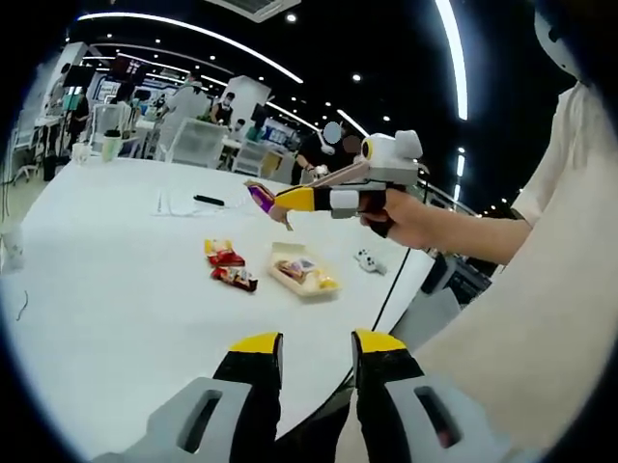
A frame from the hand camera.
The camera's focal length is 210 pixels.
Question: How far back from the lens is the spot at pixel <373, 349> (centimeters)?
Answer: 8.2 cm.

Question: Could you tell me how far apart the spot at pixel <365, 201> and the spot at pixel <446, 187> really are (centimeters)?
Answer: 571.8 cm.

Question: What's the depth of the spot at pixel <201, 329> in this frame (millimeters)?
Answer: 256 mm.

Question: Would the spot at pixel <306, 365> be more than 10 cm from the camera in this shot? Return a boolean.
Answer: True

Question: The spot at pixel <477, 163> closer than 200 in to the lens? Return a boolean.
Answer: True

